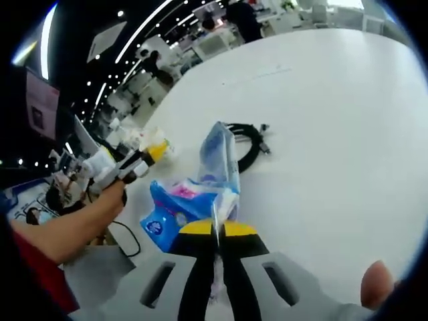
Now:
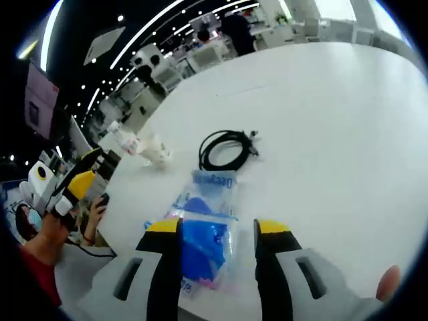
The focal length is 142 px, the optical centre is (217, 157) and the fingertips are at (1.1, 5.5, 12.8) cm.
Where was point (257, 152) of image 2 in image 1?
[269, 149]
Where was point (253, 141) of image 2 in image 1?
[264, 137]
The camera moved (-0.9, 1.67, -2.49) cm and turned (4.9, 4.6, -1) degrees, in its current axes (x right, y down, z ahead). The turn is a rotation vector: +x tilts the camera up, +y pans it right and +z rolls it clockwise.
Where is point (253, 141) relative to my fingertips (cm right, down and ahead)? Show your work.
Same point in image 1: (264, 137)
Lens distortion: small
Without the rotation = (264, 137) rotated by (-4.9, -4.6, 1) degrees = (252, 150)
Parallax in y = 150 − 141 = 9 px, too small to triangulate
Estimated depth ≈ 27.5 cm
Right of the camera ≈ 7.3 cm
Down from the camera ≈ -3.2 cm
From the fingertips = (right, down, depth) − fingertips = (7.3, -3.2, 27.5) − (1.1, 5.5, 12.8) = (6.2, -8.7, 14.7) cm
If I closed now, would that point be between the fingertips? no
